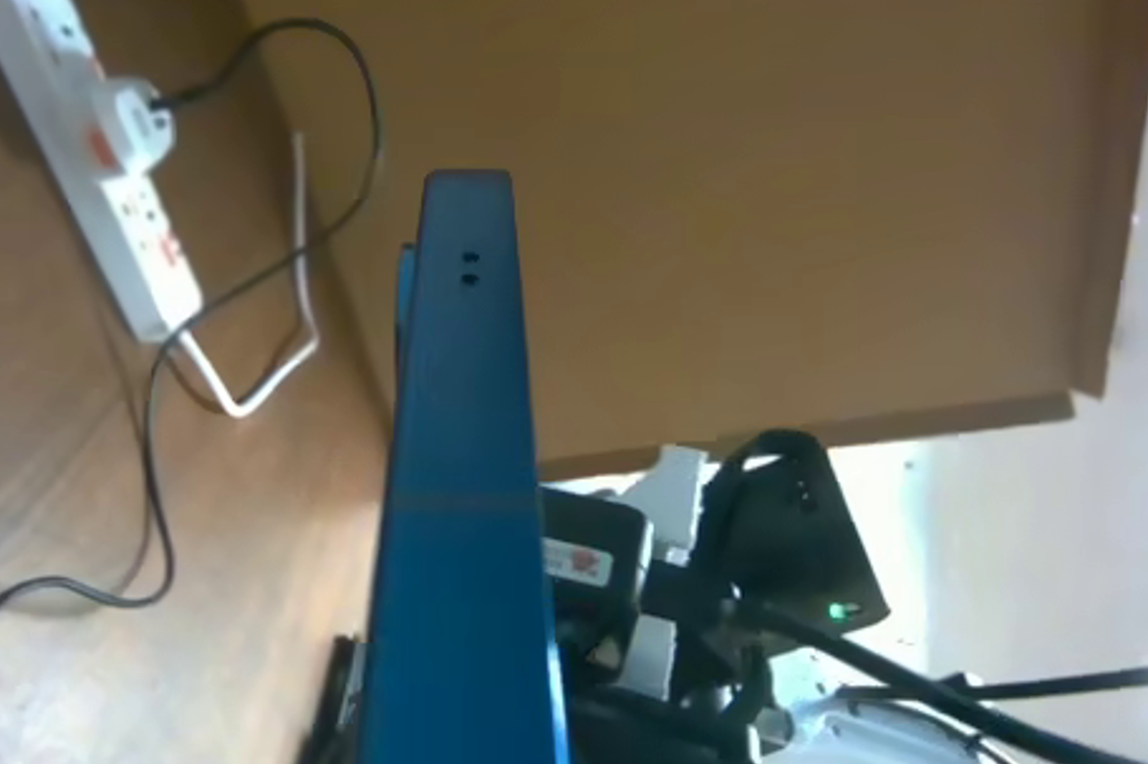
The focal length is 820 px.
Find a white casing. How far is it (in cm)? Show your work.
Pixel: (29, 18)
Opposite edges: (54, 175), (167, 118)
Apparent span = √((167 − 54)² + (175 − 118)²) = 127 px
Physical span ≈ 7.0 cm
Depth = focal length × physical span / apparent span = 820 × 7.0 / 127 = 45.2 cm
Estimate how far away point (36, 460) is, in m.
0.406
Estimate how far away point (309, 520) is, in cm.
71.3
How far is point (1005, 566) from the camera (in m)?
3.230
